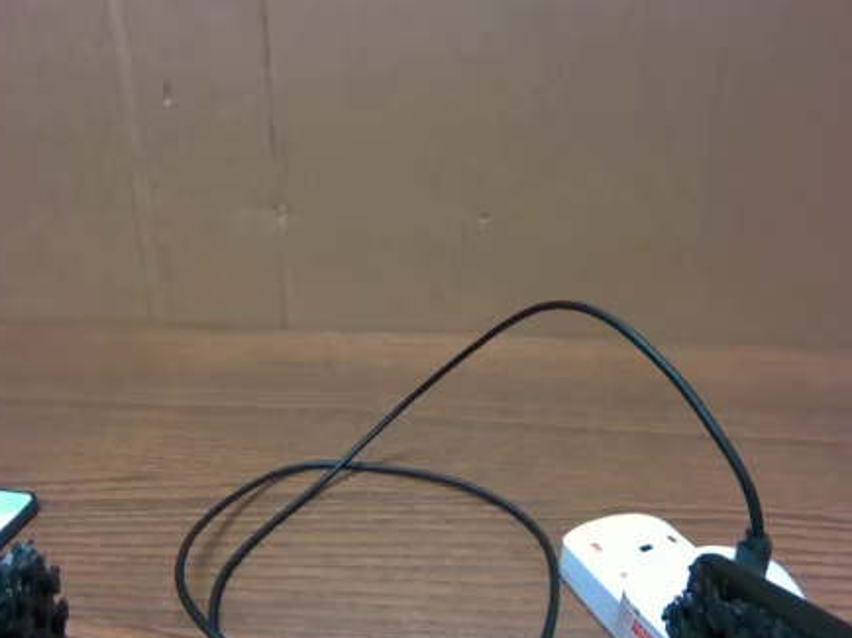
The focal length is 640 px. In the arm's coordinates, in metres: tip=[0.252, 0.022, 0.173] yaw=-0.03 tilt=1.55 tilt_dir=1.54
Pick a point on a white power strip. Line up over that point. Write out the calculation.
White power strip: at (629, 556)
Going straight down, the gripper lands: below the picture
Error right in the picture ≈ 0.122 m
Error up in the picture ≈ 0.171 m
Picture right, in the arm's axes = (cos(yaw), sin(yaw)) = (cos(-0.03), sin(-0.03)) = (1.000, -0.030)
Picture up, in the arm's axes = (-sin(yaw), cos(yaw)) = (0.030, 1.000)
Move = error right × picture right + error up × picture up = 0.122 × (1.000, -0.030) + 0.171 × (0.030, 1.000) = (0.127, 0.167) m
New position = tip + move = (0.252, 0.022) + (0.127, 0.167) = (0.379, 0.189) m
Distance to move = √(0.127² + 0.167²) = 0.210 m
Lined up before the move (within 0.02 m)? 0.210 ≥ 0.02, so no
